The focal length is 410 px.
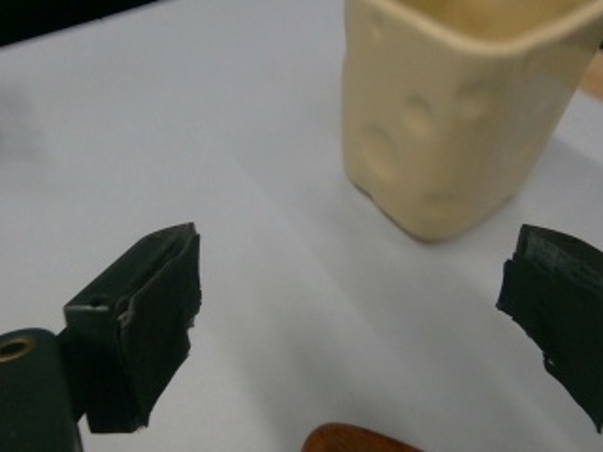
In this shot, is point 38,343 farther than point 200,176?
No

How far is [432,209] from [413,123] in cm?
4.5

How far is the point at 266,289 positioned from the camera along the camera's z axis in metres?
0.202

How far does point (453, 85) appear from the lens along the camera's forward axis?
13.6 cm

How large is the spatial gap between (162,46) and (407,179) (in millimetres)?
271

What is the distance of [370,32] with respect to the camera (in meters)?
0.156

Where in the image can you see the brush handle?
[357, 439]

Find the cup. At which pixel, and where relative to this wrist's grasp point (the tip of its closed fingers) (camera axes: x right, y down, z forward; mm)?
[460, 113], offset (44, -48, 30)

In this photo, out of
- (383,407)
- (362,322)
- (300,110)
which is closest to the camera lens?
(383,407)

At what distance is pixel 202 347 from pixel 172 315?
115mm

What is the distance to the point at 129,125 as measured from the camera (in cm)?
28.8

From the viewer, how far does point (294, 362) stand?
0.179 m

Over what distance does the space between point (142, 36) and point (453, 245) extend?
321mm

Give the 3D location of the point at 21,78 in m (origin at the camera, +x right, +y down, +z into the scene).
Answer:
(-0.226, -0.119, 0.333)

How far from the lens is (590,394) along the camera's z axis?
7.0 centimetres

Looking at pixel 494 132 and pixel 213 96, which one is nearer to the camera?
pixel 494 132

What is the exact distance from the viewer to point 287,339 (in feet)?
0.610

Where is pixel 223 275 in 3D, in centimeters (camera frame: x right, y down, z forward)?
(-3.9, 2.5, 20.8)

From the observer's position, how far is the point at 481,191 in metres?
0.181
